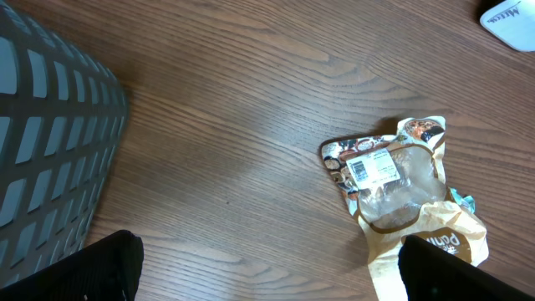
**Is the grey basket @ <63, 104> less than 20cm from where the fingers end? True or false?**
true

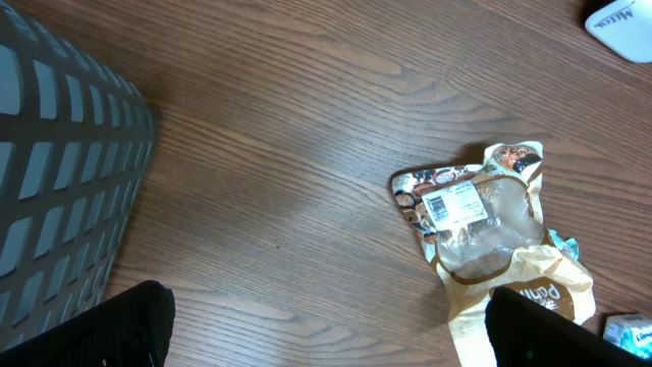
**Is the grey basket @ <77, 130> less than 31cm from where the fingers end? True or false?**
true

